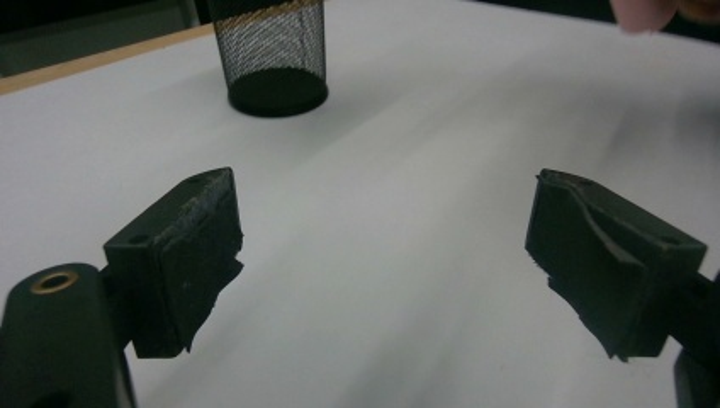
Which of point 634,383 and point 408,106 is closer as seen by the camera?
point 634,383

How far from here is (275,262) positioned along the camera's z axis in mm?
178

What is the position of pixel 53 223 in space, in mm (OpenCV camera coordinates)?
(-164, 10, 196)

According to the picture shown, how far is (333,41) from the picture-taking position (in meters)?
0.412

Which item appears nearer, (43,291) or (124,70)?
(43,291)

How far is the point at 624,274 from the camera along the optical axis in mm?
70

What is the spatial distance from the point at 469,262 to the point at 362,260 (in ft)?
0.171

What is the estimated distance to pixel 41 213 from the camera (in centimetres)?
20.1

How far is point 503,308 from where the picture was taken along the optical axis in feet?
0.529

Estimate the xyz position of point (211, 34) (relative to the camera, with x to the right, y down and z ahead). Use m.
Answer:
(-0.172, -0.195, 0.423)

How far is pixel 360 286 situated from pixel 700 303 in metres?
0.122

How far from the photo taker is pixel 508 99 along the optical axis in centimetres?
31.3

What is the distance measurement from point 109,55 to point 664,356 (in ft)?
1.759

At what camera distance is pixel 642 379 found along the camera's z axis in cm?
13.8

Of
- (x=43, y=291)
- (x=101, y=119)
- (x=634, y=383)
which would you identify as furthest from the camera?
(x=101, y=119)

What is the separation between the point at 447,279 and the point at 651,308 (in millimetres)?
106

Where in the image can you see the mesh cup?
(270, 55)

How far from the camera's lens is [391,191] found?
21.9 centimetres
